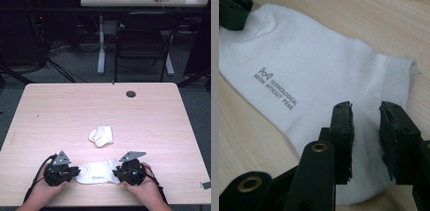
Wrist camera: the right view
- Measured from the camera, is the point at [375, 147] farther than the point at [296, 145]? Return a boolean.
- false
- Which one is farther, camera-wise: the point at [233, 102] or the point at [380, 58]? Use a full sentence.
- Ranking the point at [233, 102] and the point at [380, 58] by depth, the farther comes out as the point at [233, 102].
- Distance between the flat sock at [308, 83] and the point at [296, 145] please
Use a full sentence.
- The segment joining the flat sock at [308, 83] and the point at [296, 145] has a length of 4.2 cm.
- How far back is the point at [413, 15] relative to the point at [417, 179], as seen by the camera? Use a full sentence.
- Depth-wise, the point at [413, 15] exceeds the point at [417, 179] by 7.2 cm.
